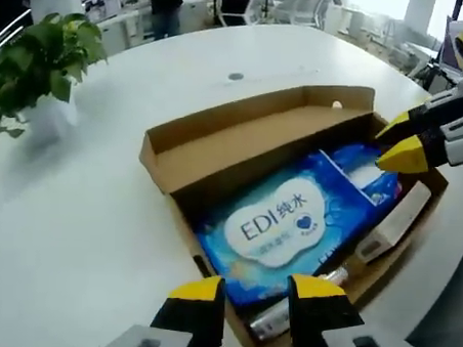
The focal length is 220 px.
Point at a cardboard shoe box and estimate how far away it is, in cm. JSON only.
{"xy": [203, 157], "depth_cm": 23.7}
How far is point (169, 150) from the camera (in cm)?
29.5
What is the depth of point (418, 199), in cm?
21.3
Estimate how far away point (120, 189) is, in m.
0.278
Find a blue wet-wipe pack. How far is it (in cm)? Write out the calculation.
Position in the image: (278, 231)
Edge pixels: (263, 181), (317, 270)
Size in pixels = √((317 - 263)² + (270 - 181)²) = 104 px
Actual size ≈ 11.0 cm
Distance = focal length · actual size / size in pixels = 220 · 11.0 / 104 = 23.3 cm
